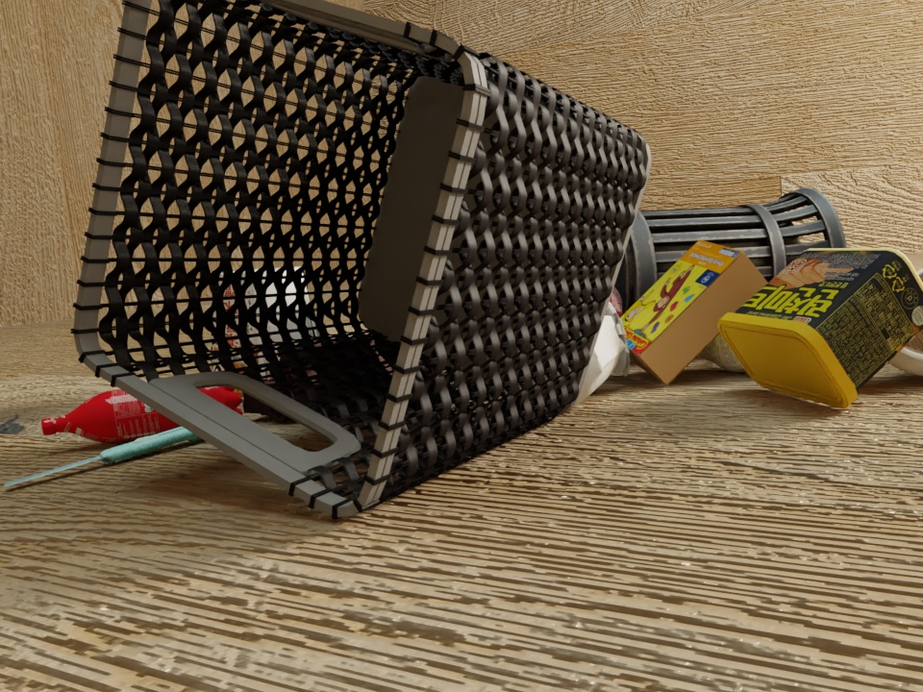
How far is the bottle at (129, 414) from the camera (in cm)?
69.7
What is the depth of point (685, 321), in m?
0.776
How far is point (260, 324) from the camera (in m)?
0.829
